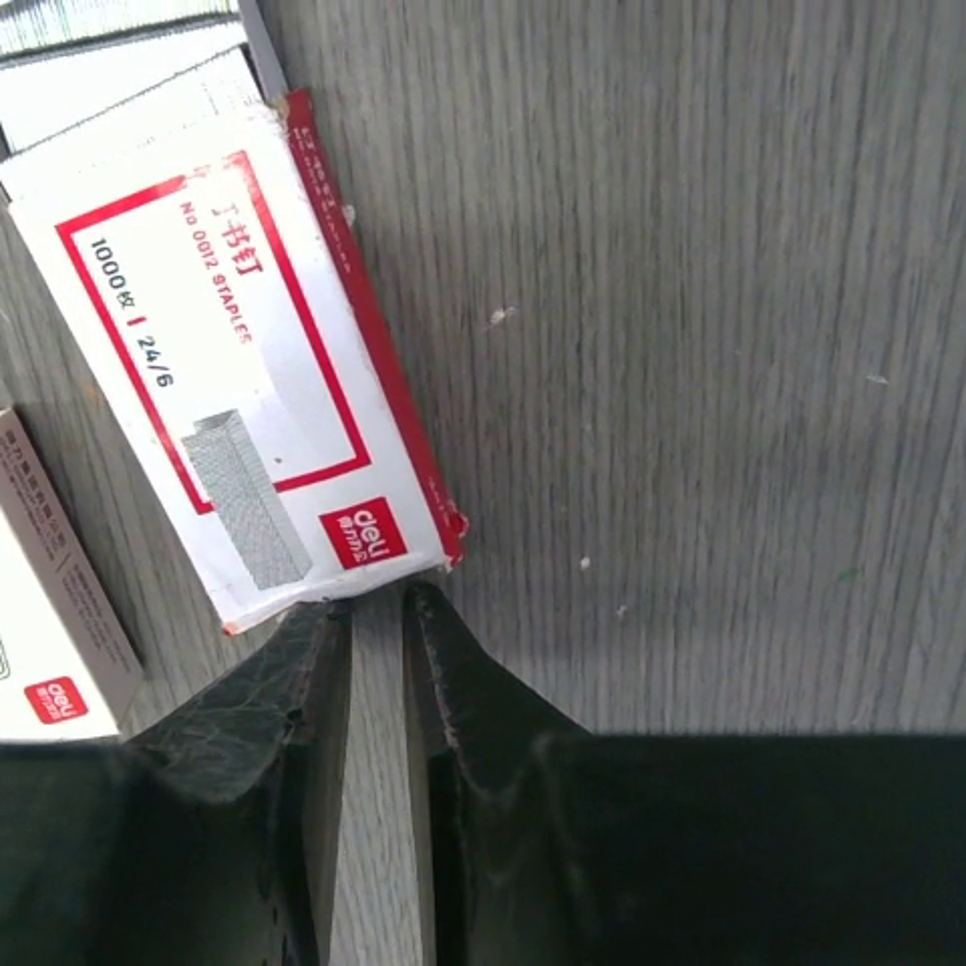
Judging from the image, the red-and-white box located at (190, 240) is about six centimetres long.
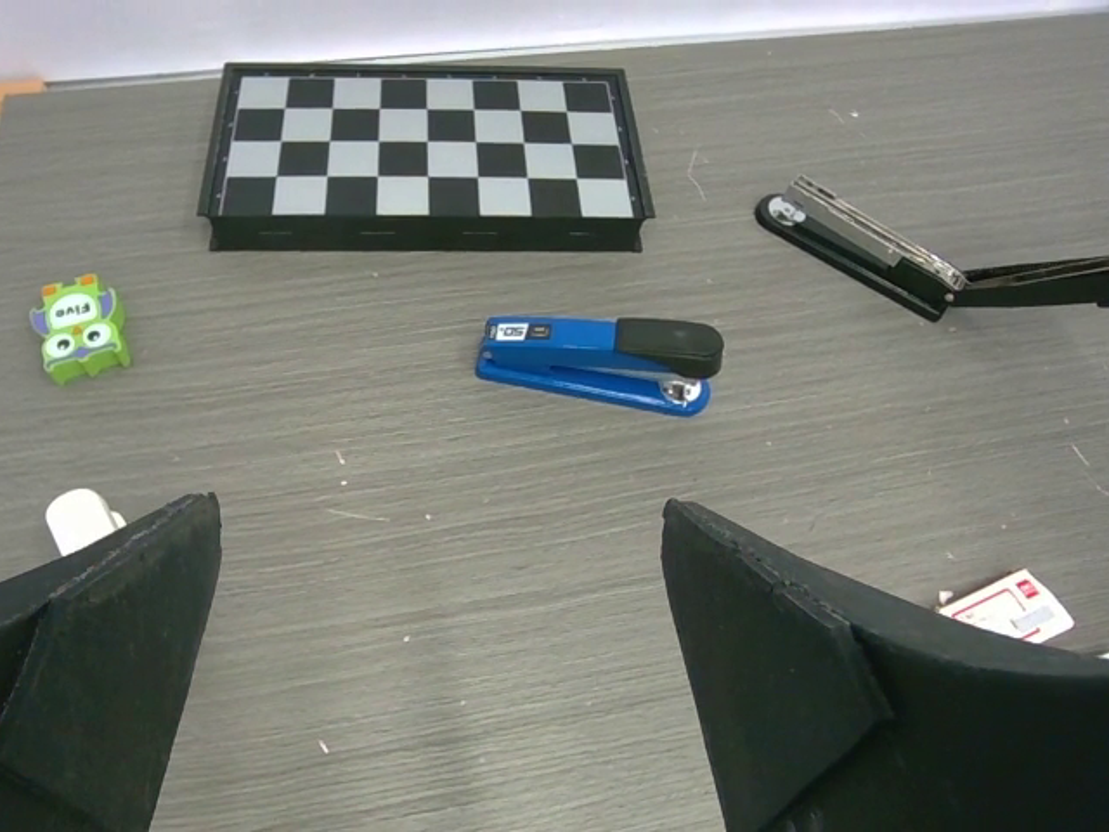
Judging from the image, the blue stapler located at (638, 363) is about fourteen centimetres long.
